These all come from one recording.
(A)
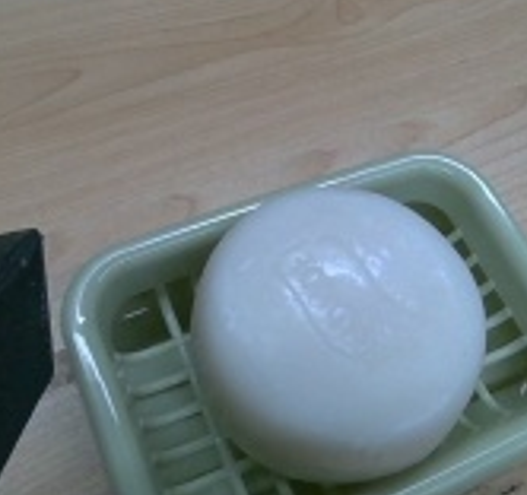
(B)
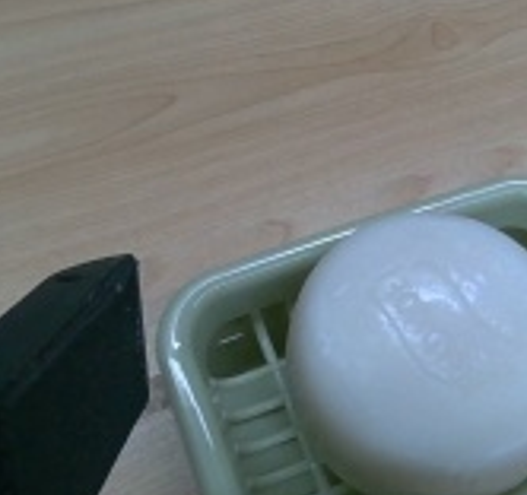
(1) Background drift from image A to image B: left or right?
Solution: right
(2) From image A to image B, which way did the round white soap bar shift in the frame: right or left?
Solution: right
